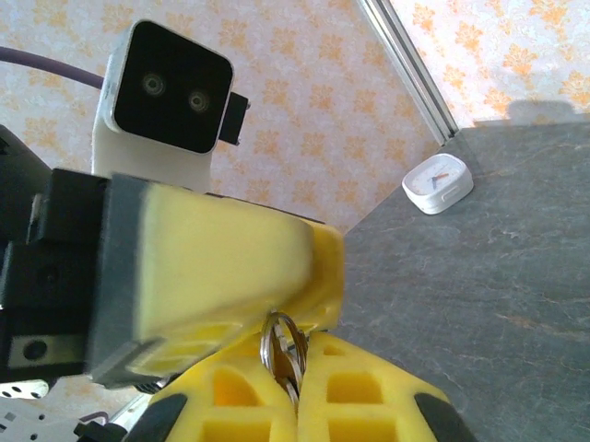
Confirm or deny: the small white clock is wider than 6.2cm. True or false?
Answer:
True.
